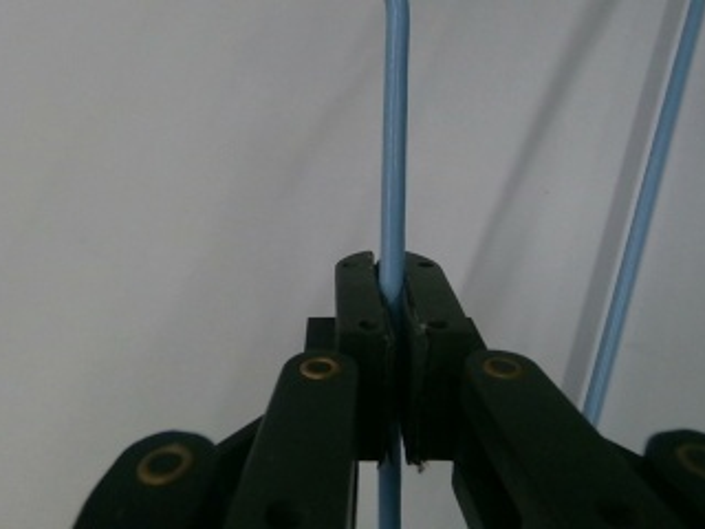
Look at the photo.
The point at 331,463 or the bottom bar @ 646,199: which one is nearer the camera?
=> The point at 331,463, it seems.
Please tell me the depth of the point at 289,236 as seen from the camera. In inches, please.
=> Looks like 6.9 in.
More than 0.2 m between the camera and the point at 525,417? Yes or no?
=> No.
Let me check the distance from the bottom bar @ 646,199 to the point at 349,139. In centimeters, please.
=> Estimated: 10.0 cm.
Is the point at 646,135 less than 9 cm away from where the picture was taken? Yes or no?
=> No.
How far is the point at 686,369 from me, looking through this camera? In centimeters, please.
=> Maybe 13.1 cm.
